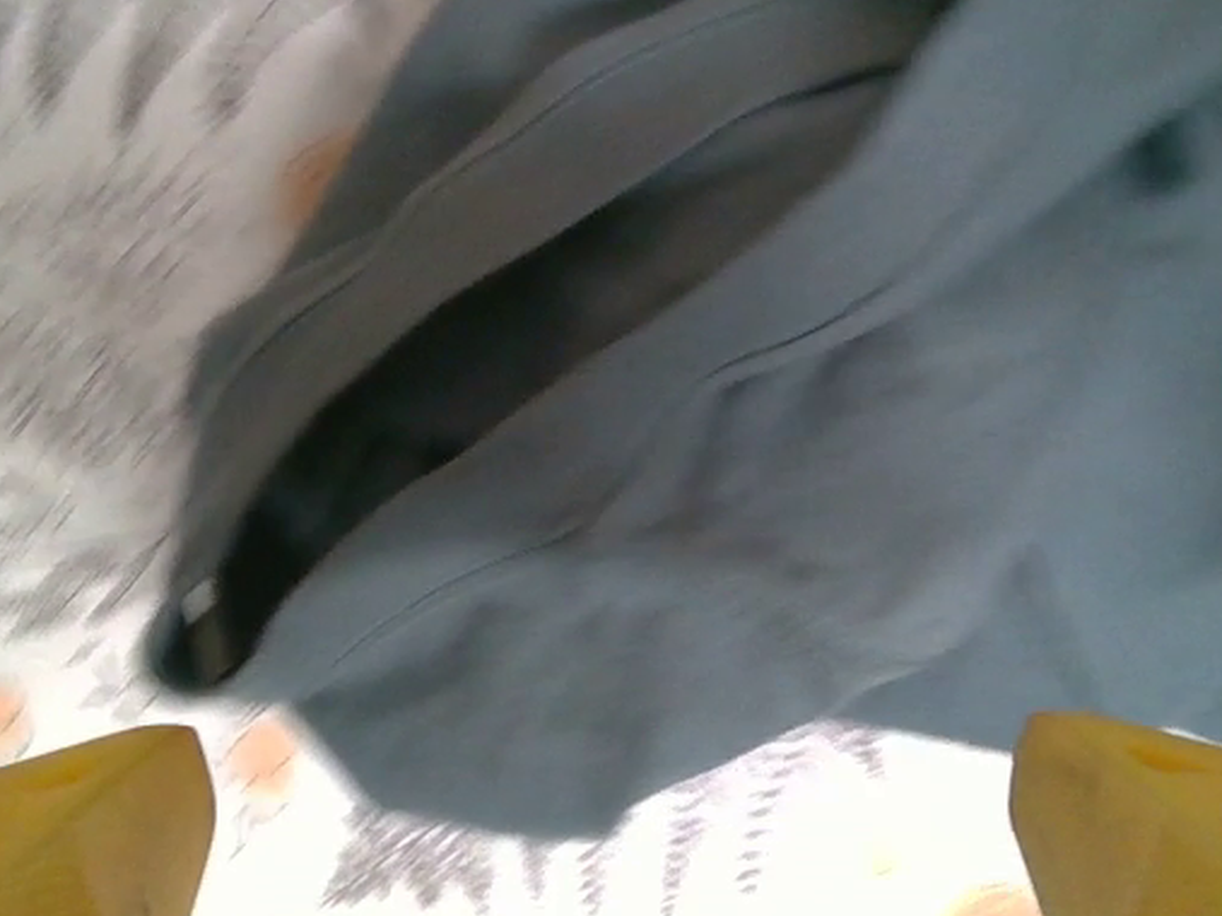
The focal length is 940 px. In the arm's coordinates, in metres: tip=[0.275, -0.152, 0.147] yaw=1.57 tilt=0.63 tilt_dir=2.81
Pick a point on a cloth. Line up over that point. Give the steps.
Cloth: at (806, 314)
Going straight down, the gripper lands at: (494, 657)
Offset right in the picture ≈ 0.052 m
Offset up in the picture ≈ 0.063 m
Picture right, in the arm's axes = (cos(yaw), sin(yaw)) = (cos(1.57), sin(1.57)) = (0.001, 1.000)
Picture up, in the arm's axes = (-sin(yaw), cos(yaw)) = (-1.000, 0.001)
Move = offset right × picture right + offset up × picture up = 0.052 × (0.001, 1.000) + 0.063 × (-1.000, 0.001) = (-0.063, 0.052) m
Goal = tip + move = (0.275, -0.152) + (-0.063, 0.052) = (0.212, -0.100) m
Distance to move = √((-0.063)² + 0.052²) = 0.082 m
Already lined up (within 0.02 m)? 0.082 ≥ 0.02, so no
